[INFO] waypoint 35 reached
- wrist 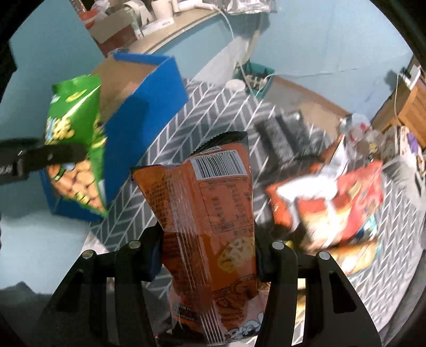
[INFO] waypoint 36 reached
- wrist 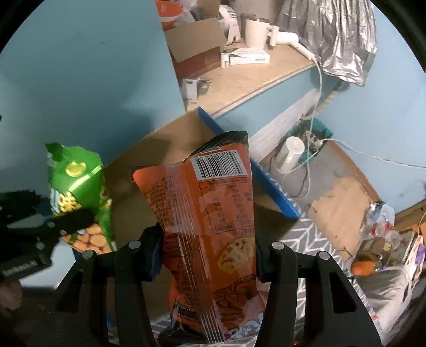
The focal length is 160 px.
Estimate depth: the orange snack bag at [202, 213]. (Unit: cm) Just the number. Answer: 8.7
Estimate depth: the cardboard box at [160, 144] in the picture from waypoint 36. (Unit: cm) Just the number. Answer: 26.3
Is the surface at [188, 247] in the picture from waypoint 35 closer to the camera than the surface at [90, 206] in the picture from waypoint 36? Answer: Yep
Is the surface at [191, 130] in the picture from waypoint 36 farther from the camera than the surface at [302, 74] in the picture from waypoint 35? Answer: Nope
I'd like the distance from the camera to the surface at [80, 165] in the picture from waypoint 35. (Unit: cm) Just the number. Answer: 11.8
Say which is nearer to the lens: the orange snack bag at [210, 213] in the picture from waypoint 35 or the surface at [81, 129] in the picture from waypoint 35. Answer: orange snack bag at [210, 213] in the picture from waypoint 35
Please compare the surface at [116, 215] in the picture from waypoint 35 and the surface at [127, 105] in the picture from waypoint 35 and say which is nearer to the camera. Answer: surface at [127, 105] in the picture from waypoint 35
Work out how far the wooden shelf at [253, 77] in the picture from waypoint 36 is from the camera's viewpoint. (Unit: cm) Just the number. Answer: 38.6
